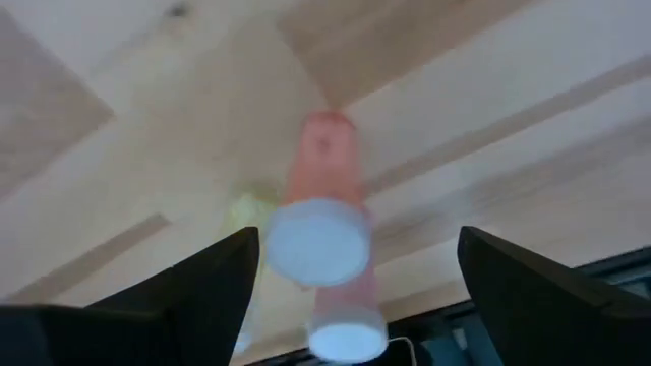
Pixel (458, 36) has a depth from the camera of 11.0 cm.
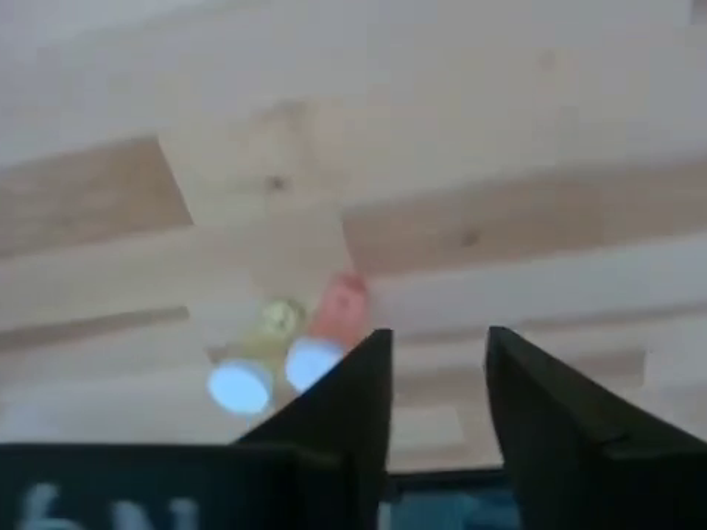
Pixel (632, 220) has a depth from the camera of 20.1 cm.
